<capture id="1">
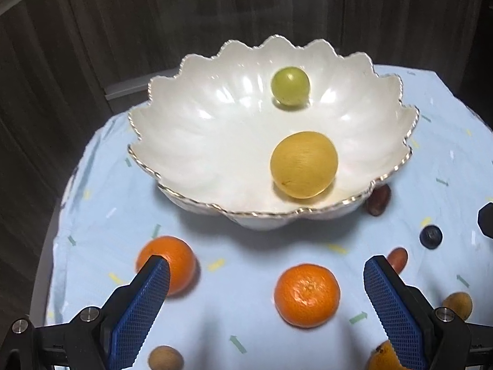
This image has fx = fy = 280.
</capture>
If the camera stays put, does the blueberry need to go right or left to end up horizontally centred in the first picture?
Left
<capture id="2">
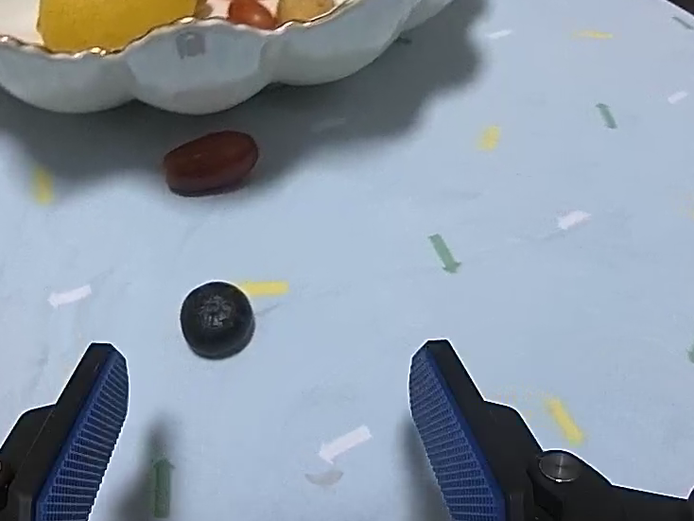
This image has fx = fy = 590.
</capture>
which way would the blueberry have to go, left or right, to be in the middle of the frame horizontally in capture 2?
Right
